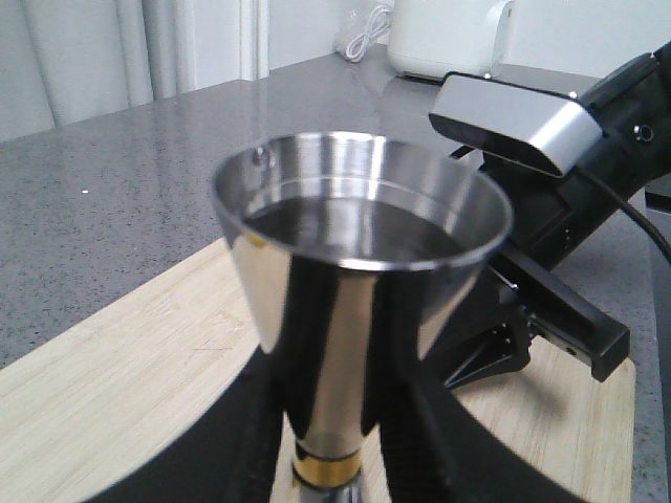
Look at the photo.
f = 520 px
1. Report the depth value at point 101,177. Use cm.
49.7 cm
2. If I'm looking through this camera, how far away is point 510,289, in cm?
22.7 cm
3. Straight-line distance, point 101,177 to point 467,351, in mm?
396 mm
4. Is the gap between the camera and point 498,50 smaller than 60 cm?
No
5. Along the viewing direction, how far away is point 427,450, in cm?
7.6 cm
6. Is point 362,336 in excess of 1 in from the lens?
Yes
